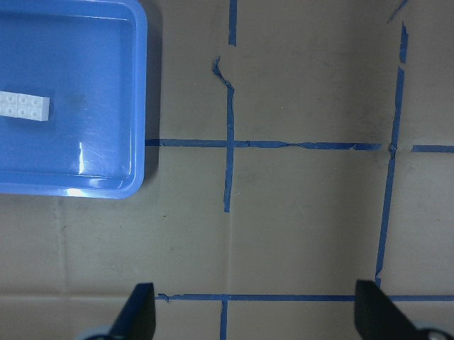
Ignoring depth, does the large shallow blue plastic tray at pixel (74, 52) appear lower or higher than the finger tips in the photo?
Higher
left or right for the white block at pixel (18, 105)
Left
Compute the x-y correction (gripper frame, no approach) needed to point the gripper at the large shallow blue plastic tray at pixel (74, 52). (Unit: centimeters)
Left 22.1 cm and up 19.0 cm
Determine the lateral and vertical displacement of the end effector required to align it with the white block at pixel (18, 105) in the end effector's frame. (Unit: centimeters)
Left 29.2 cm and up 11.8 cm
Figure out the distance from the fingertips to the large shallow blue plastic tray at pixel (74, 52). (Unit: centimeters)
~41.9 cm
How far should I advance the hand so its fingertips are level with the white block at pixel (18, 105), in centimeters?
~28.7 cm
